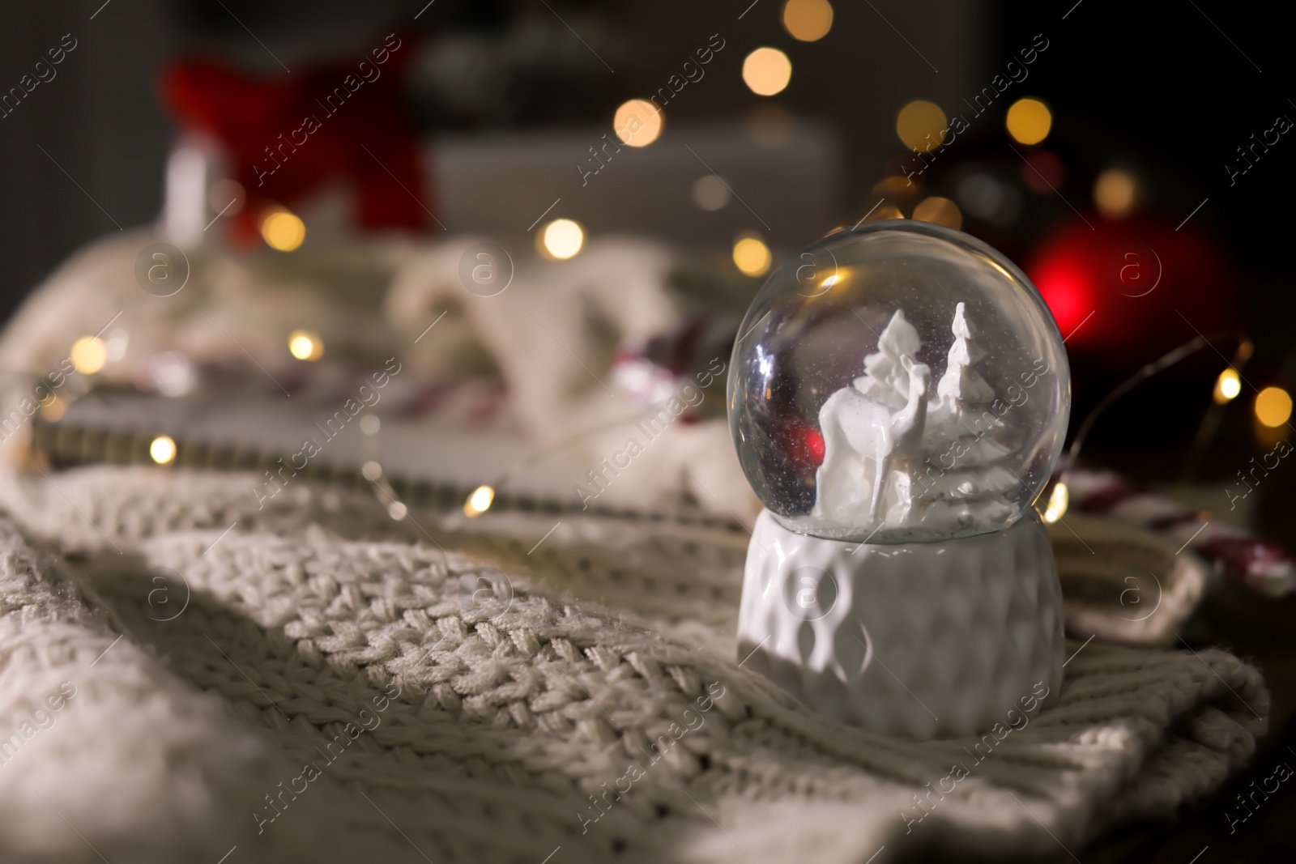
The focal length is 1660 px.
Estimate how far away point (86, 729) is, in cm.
24.9
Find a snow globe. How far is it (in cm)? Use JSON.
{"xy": [902, 481], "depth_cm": 28.6}
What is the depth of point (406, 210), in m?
0.667
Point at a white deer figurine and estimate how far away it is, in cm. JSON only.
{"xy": [868, 442], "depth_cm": 28.8}
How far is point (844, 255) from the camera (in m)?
0.303
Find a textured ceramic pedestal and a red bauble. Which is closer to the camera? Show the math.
Textured ceramic pedestal: pixel (906, 627), depth: about 28.2 cm
Red bauble: pixel (1134, 287), depth: about 45.2 cm
Depths: 28.2 < 45.2
Closer to the camera: textured ceramic pedestal
